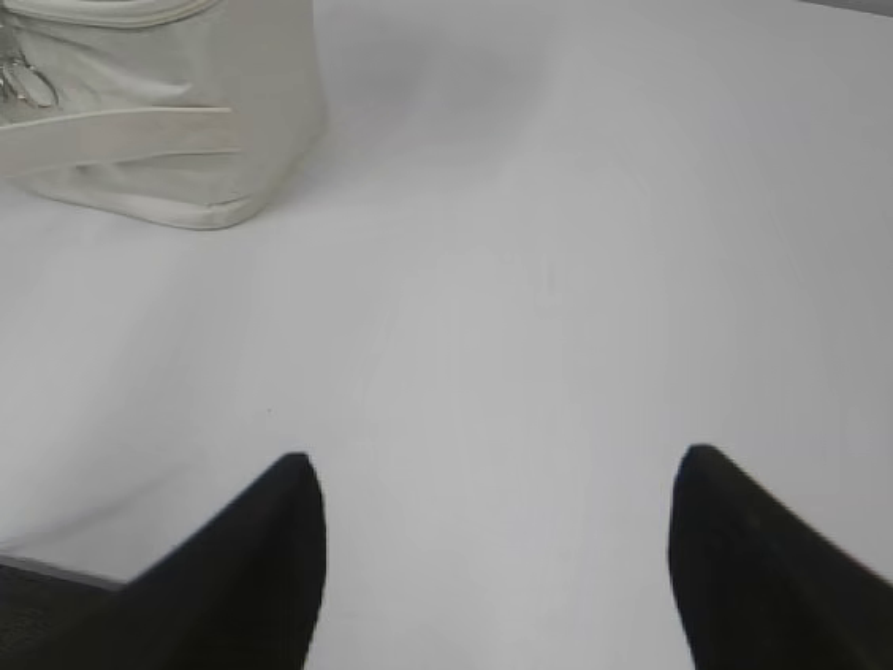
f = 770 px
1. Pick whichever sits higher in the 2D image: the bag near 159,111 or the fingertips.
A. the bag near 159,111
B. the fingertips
A
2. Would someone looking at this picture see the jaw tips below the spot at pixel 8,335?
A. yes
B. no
A
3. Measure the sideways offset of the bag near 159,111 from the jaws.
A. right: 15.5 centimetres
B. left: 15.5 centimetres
B
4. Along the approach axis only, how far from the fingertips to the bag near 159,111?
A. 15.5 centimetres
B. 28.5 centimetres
B
